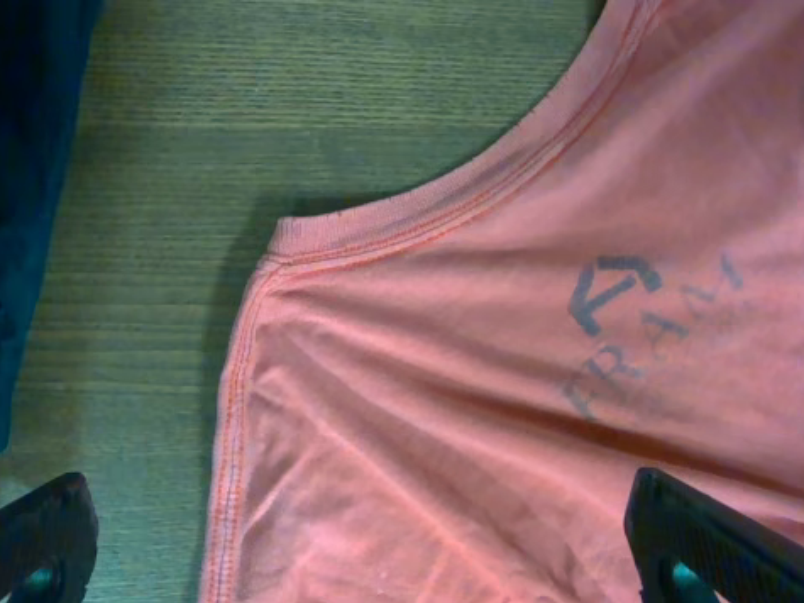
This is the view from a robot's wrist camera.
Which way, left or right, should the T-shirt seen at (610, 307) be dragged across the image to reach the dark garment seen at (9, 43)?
left
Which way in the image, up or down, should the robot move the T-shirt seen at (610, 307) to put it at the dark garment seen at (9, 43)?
up
